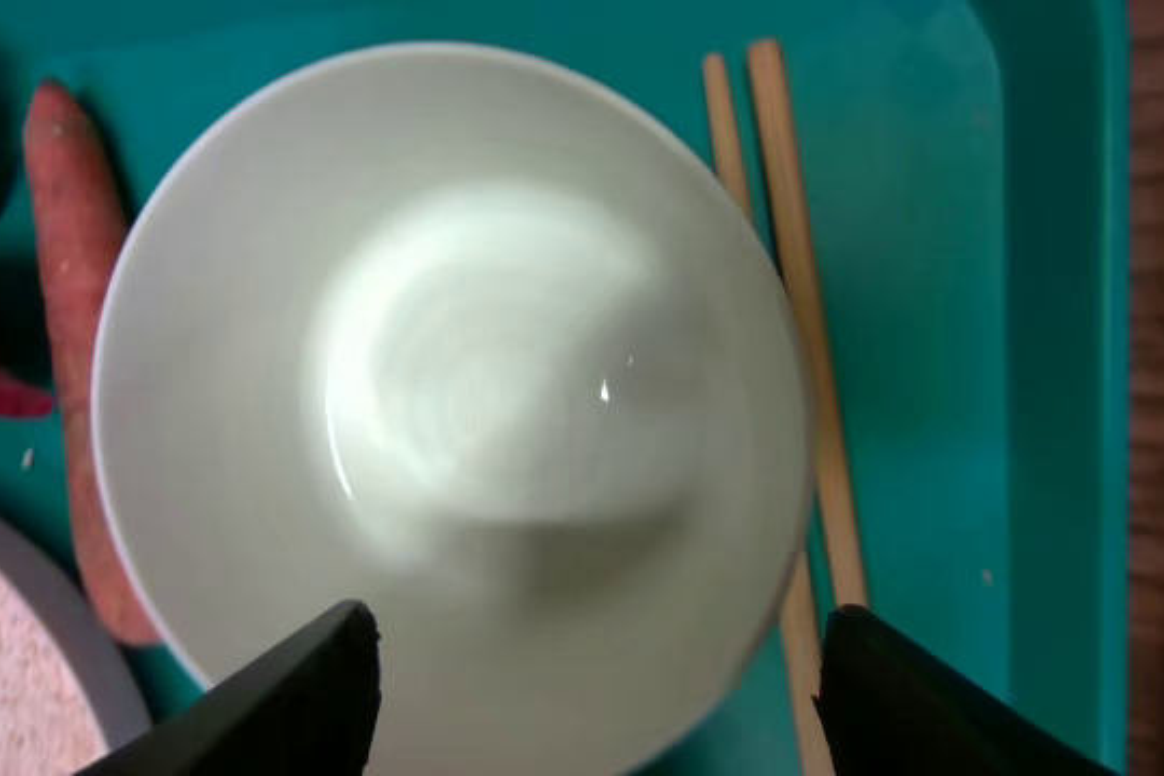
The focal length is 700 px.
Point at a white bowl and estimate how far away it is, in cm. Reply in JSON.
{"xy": [453, 417], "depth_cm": 15.3}
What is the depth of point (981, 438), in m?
0.141
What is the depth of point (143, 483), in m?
0.124
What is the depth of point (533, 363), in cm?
14.9
